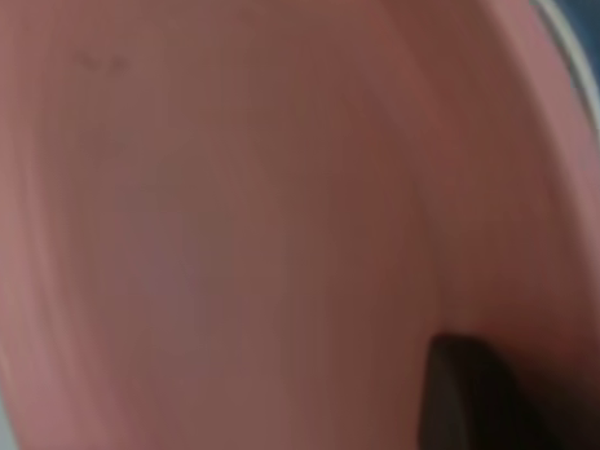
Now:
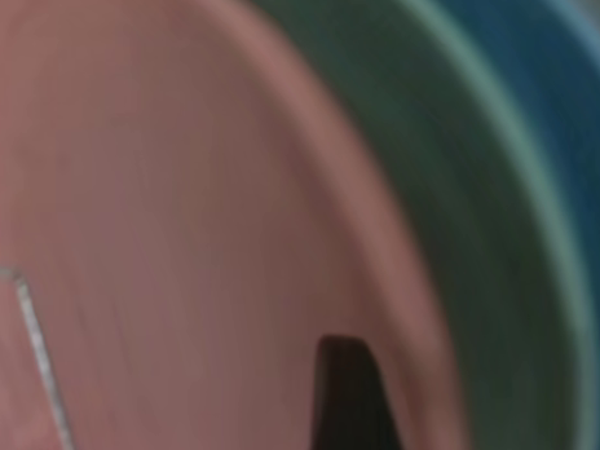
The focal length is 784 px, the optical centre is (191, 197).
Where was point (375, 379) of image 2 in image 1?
on the gripper
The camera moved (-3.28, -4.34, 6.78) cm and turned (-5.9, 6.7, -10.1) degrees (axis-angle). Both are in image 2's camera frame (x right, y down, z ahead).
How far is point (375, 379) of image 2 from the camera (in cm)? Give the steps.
Same point in image 1: it moves with the camera, so can't triangulate
Estimated depth ≈ 10.7 cm
